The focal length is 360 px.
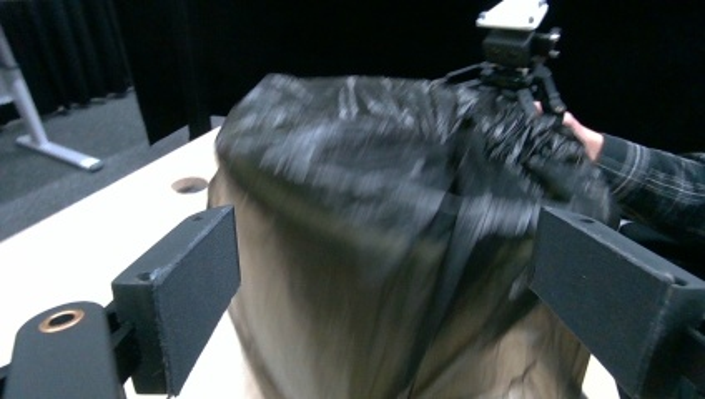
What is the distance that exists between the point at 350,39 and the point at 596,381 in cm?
127.5

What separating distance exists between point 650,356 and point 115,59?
2.90 metres

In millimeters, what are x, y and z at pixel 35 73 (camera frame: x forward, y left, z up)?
(1986, 1755, 698)

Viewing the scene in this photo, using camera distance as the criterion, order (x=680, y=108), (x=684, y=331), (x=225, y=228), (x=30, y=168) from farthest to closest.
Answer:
1. (x=30, y=168)
2. (x=680, y=108)
3. (x=225, y=228)
4. (x=684, y=331)

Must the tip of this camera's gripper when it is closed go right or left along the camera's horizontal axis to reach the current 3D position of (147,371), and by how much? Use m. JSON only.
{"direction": "left", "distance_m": 0.047}

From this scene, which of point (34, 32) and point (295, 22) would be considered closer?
point (295, 22)

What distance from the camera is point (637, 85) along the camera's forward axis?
1.10 meters

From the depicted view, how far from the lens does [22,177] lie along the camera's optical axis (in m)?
1.56

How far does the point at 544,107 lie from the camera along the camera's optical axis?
34.2 cm

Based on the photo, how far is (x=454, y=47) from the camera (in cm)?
119.2

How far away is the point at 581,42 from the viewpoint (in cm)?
108.3

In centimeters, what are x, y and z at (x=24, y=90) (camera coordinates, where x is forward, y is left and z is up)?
(162.4, 148.7, 49.5)

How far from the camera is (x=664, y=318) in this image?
0.06 m

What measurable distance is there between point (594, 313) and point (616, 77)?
4.401 feet

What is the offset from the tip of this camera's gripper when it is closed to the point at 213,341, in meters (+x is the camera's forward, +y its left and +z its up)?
(0.194, 0.128, -0.114)

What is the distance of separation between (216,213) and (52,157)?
7.027ft

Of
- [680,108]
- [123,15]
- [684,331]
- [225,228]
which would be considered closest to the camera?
[684,331]

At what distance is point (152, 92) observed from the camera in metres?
1.49

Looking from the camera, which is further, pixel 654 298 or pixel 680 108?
pixel 680 108

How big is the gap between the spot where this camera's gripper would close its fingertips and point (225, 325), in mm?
262

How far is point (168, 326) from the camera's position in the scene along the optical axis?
0.216 ft

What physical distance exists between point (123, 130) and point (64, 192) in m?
0.62

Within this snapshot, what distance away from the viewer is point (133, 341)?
6.3 centimetres

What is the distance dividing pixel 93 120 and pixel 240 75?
1.11 metres

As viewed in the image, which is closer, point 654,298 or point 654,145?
point 654,298

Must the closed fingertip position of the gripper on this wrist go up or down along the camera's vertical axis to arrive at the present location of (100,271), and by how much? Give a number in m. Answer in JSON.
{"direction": "down", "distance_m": 0.064}

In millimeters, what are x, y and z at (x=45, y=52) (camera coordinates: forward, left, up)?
(1982, 1697, 816)
